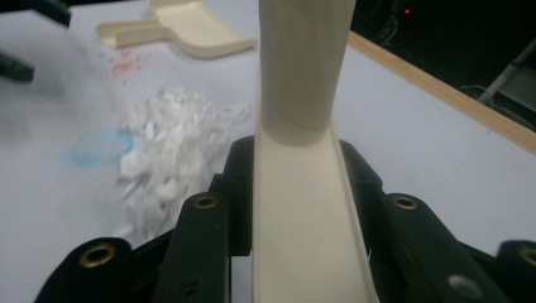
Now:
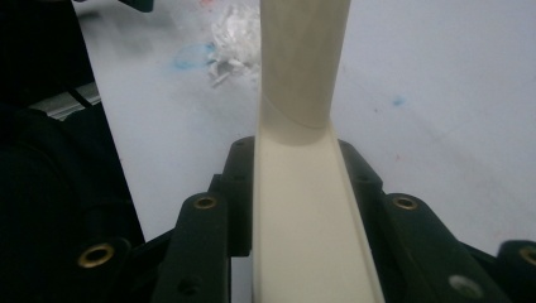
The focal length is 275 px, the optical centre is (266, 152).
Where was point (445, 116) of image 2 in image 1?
hidden
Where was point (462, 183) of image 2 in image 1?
out of view
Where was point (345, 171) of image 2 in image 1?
on the gripper
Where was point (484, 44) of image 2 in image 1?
[399, 146]
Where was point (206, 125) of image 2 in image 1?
hidden
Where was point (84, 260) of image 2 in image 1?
on the gripper
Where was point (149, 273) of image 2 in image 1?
on the gripper
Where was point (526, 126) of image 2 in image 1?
hidden
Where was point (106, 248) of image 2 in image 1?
on the gripper
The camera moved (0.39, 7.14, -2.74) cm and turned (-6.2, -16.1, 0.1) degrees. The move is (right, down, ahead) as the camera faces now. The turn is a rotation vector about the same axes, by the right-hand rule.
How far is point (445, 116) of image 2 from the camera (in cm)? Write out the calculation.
In image 1: hidden, so can't triangulate
Depth ≈ 22.3 cm
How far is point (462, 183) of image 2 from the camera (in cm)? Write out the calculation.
In image 1: out of view, so can't triangulate
Depth ≈ 18.8 cm
